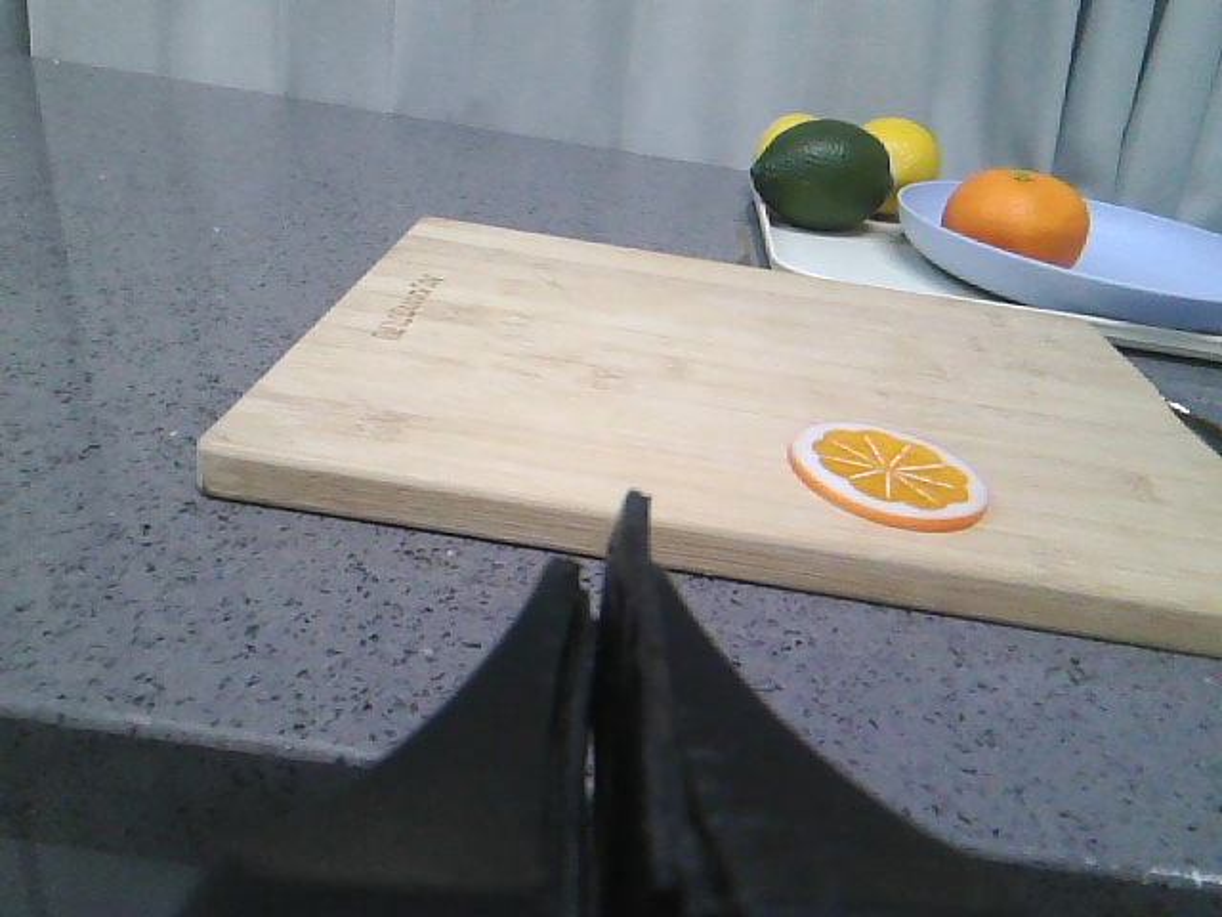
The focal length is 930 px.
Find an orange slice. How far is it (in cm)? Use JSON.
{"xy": [884, 476], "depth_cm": 28.1}
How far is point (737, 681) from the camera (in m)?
0.087
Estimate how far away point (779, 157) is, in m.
0.580
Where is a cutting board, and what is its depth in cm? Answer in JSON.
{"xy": [503, 381], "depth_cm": 31.3}
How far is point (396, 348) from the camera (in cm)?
32.4
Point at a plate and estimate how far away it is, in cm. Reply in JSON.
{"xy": [1148, 268], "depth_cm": 60.4}
